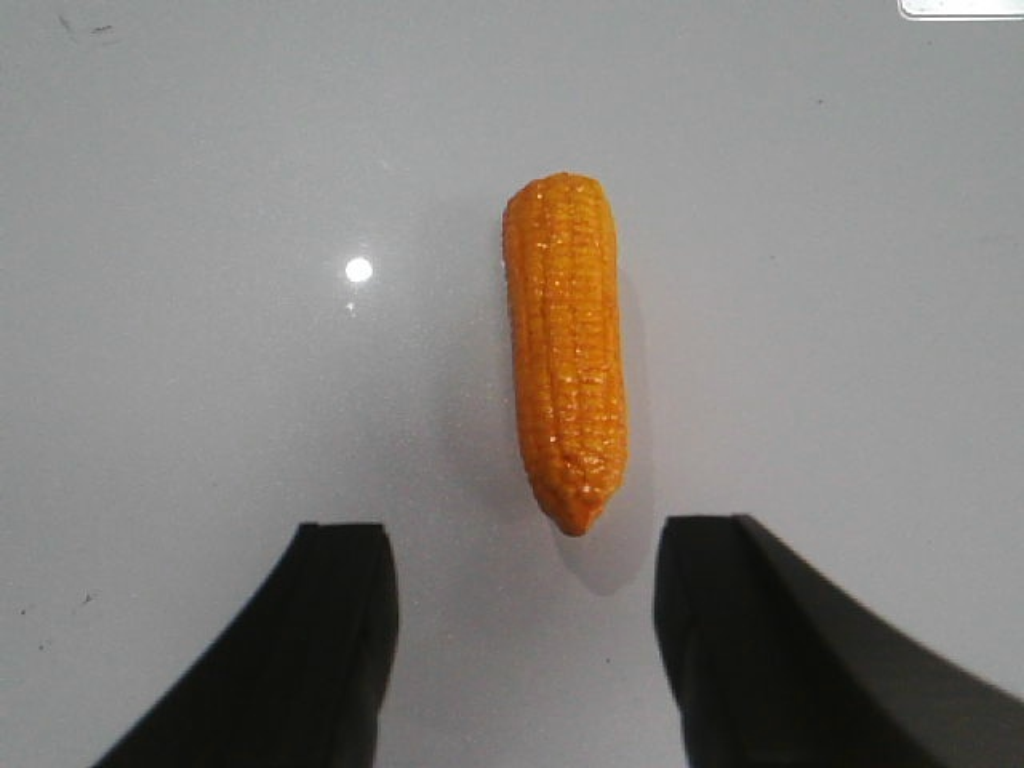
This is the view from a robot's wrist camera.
### What would the corn measure tip to tip?
5.2 in

### Edge to edge, how wide is the corn?
1.5 in

### Could you estimate how far the corn is from the camera?
11.2 in

